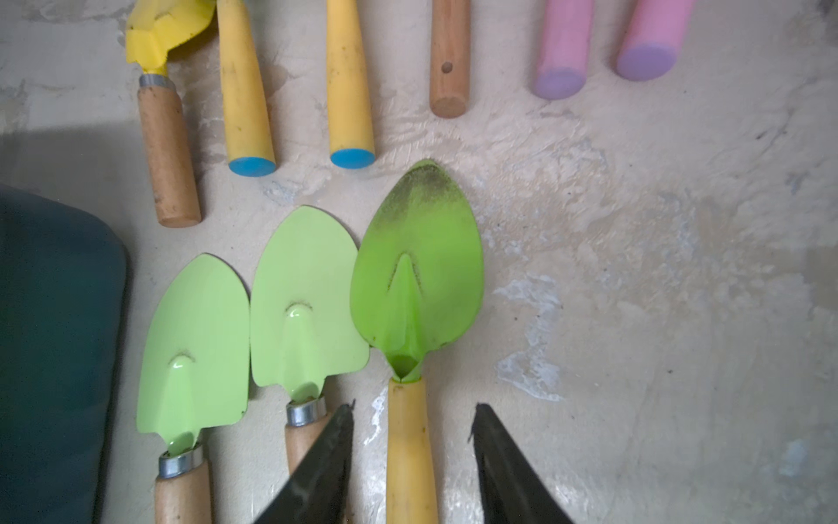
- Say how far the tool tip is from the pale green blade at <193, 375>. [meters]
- Distance is 0.14 m.
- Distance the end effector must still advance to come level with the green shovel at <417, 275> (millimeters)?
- About 61 mm along the axis.
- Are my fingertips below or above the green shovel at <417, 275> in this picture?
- In the picture, the fingertips are below the green shovel at <417, 275>.
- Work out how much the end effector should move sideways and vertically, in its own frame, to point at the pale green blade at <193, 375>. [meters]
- You'd move 0.12 m left and 0.04 m down.
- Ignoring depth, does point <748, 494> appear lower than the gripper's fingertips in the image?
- Yes.
